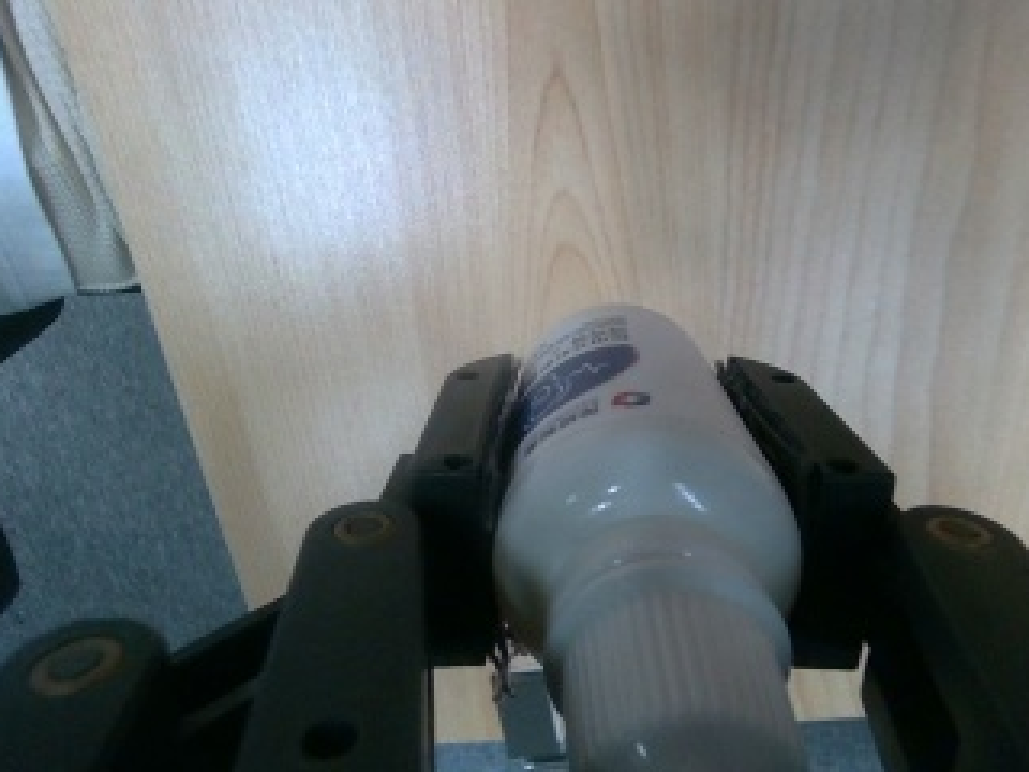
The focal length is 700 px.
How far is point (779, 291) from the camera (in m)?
0.207
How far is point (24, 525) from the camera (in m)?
0.993
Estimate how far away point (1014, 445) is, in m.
0.229
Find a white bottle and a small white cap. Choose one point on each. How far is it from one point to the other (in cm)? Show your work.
White bottle: at (647, 548), depth ≈ 6.4 cm
Small white cap: at (670, 670), depth ≈ 5.4 cm
Offset across the image ≈ 0.7 cm
Depth offset = 6.4 - 5.4 = 1.0 cm
Total distance = √(offset across the image² + depth offset²) = √(0.7² + 1.0²) = 1.2 cm
